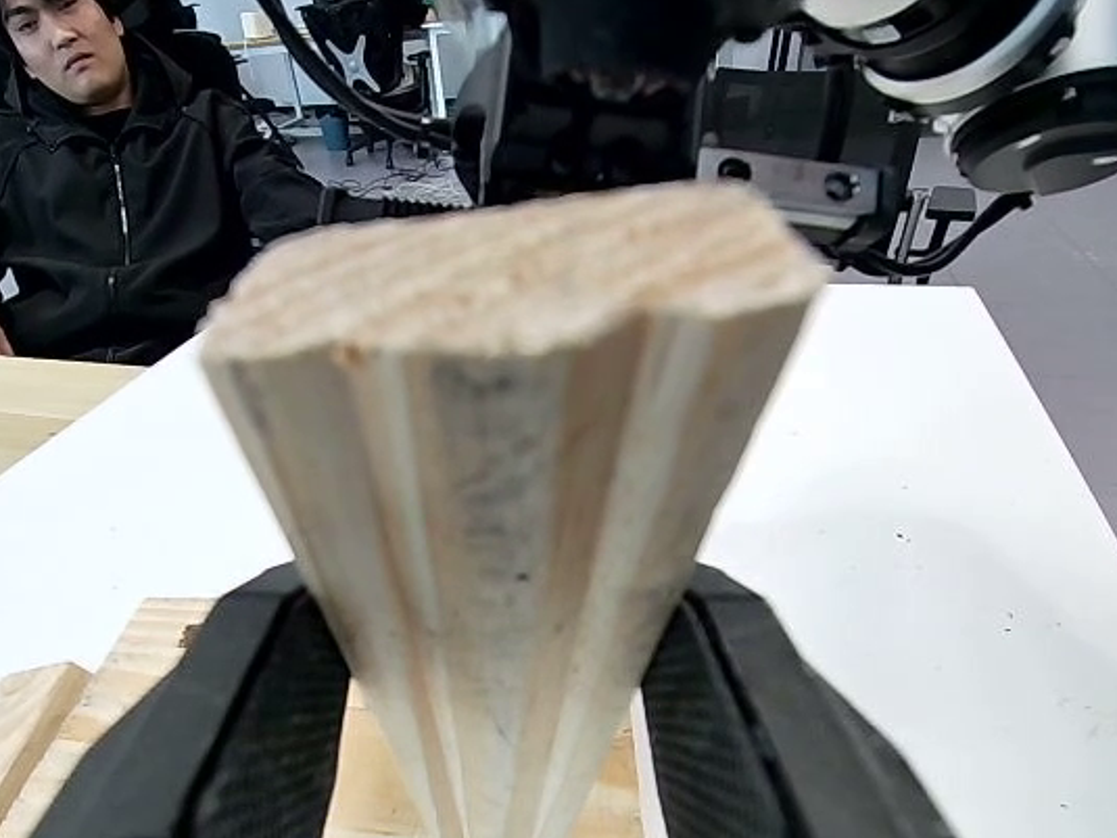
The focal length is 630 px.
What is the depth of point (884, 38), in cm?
20.9
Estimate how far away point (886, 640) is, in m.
0.29
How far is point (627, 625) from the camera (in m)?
0.07
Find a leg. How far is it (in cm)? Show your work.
Pixel: (512, 521)
Endpoints: (201, 344), (692, 571)
Apparent size = √((692 - 201)² + (571 - 344)²) = 541 px
True size ≈ 5.5 cm
Depth = focal length × true size / apparent size = 630 × 5.5 / 541 = 6.4 cm
